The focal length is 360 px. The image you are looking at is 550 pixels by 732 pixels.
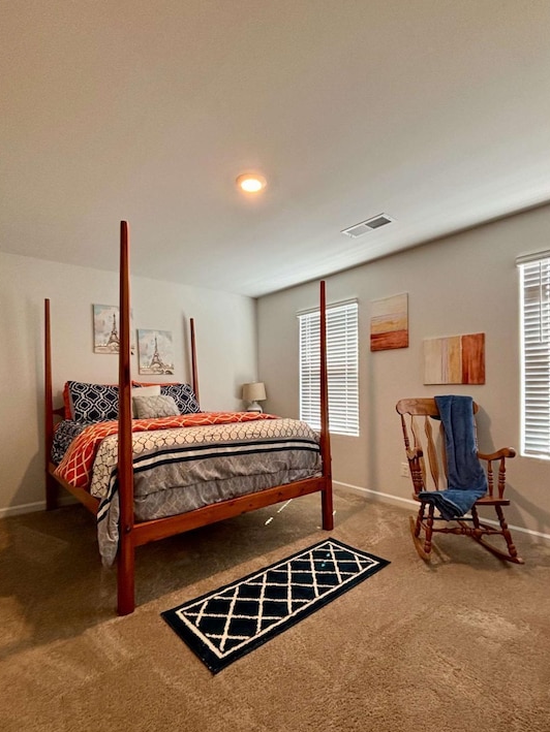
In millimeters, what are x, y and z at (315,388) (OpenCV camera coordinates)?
(489, 291, 4288)

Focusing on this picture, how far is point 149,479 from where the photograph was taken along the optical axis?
1.86 meters

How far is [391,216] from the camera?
2788 millimetres

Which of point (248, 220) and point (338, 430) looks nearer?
point (248, 220)

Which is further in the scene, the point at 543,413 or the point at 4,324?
the point at 4,324

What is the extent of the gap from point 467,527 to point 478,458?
0.49 meters

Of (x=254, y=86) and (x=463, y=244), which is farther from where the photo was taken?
(x=463, y=244)

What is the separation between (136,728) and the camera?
1108 millimetres

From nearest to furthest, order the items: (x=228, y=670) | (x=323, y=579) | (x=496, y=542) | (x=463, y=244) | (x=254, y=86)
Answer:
1. (x=228, y=670)
2. (x=254, y=86)
3. (x=323, y=579)
4. (x=496, y=542)
5. (x=463, y=244)

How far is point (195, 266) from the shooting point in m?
3.79

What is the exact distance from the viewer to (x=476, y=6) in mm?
1321

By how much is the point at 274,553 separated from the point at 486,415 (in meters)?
1.93

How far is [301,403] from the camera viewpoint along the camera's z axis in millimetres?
4458

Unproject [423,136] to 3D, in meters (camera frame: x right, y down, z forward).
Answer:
(0.76, -1.17, 1.94)

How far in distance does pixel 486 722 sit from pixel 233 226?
3082 mm

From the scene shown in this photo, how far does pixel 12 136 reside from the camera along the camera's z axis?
1.88 metres

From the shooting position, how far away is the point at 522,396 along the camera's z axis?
2.64 metres

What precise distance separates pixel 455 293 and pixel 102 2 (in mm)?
2793

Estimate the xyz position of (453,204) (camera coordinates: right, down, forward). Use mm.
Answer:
(1261, -1124, 2636)

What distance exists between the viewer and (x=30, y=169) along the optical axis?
2.14m

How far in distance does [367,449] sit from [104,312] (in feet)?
10.1

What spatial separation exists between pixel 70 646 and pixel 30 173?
2.50 metres

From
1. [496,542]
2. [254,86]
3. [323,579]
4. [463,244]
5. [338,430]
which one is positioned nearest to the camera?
[254,86]
